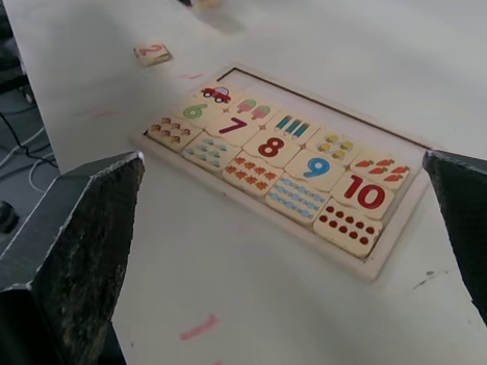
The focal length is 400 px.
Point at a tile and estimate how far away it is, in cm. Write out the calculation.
Position in the image: (339, 224)
Edges: (320, 215), (375, 243)
Apparent size = √((375 - 320)² + (243 - 215)²) = 62 px
Actual size ≈ 3.5 cm
Distance = focal length · actual size / apparent size = 400 · 3.5 / 62 = 22.6 cm
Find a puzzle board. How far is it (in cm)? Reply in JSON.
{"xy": [334, 177], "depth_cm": 27.0}
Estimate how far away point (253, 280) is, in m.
0.219
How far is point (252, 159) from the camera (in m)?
0.284
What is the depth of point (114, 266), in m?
0.081
